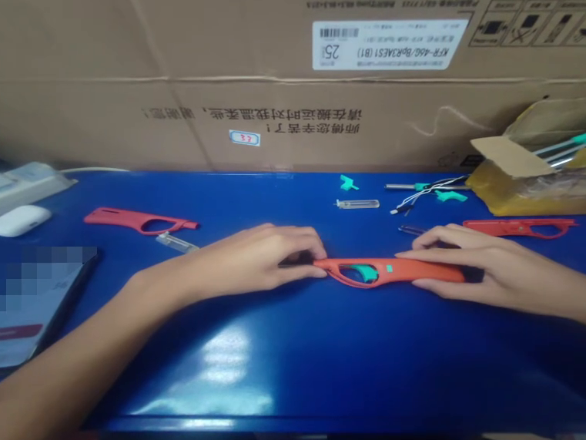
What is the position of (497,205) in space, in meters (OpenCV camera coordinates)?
(0.283, -0.026, 0.322)

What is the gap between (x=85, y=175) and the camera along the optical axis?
17.71 inches

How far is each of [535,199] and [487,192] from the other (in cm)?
5.5

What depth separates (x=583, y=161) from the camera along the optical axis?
0.229 meters

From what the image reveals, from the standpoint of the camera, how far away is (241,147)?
0.387 m

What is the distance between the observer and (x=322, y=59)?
0.856 ft

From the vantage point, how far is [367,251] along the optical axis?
0.300m

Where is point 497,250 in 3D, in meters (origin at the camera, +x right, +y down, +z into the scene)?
(0.172, 0.035, 0.195)

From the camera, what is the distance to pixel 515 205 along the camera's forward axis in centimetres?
30.1

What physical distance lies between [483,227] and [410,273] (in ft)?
0.527

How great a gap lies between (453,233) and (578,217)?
240 mm

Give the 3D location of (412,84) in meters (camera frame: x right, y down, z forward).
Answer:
(0.138, -0.205, 0.276)

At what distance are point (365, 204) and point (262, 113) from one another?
0.212 meters

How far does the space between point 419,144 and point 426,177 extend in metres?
0.073

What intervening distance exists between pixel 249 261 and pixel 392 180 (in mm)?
293

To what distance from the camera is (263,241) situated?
213 millimetres

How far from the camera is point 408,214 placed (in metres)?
0.334

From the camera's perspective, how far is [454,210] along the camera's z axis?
33.9 centimetres
